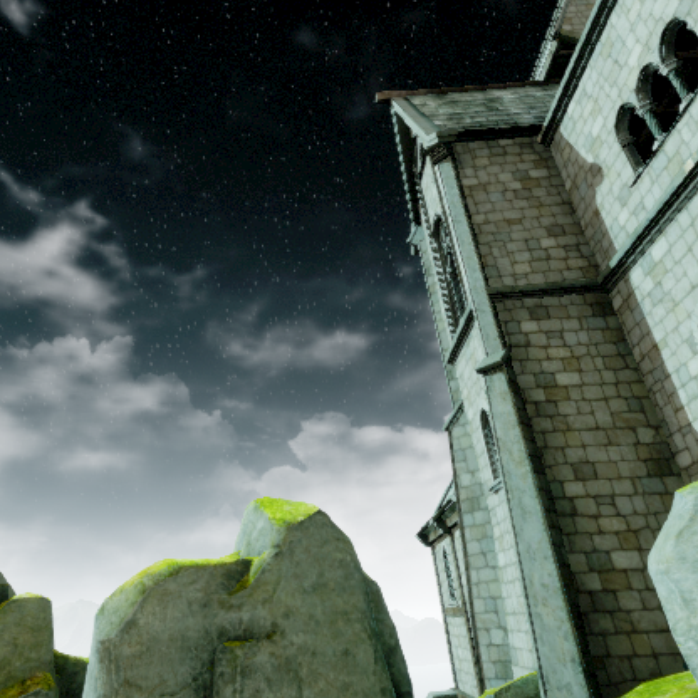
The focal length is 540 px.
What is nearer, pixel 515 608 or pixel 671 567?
pixel 671 567

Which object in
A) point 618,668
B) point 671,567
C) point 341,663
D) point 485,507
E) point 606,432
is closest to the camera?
point 671,567

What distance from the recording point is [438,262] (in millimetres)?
17917

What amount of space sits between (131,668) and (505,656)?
10.3 metres

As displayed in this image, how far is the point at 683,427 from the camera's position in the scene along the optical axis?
1189 cm

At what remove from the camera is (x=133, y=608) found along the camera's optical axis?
22.8ft

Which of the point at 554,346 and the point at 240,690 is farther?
the point at 554,346

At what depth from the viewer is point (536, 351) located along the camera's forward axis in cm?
1330

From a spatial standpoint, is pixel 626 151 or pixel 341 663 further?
pixel 626 151

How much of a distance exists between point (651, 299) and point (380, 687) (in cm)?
971

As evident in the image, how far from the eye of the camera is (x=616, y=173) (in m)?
13.2

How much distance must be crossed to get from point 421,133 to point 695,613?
14444 mm

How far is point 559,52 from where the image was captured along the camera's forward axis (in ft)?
64.5

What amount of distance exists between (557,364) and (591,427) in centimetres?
157

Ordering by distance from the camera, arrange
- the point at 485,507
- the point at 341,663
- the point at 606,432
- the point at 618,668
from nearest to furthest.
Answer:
1. the point at 341,663
2. the point at 618,668
3. the point at 606,432
4. the point at 485,507

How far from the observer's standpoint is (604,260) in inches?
556

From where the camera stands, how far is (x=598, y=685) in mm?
9954

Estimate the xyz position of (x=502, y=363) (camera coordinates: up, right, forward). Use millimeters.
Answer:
(-293, 3411, 12604)

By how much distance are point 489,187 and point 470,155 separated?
1337 mm

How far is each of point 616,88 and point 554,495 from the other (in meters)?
9.40

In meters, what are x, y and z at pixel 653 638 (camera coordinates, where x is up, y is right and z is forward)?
(-5.18, 5.40, 10.43)

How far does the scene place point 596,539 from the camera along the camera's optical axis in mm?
11335

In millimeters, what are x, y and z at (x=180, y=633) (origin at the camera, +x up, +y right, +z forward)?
(-3794, -2290, 7144)
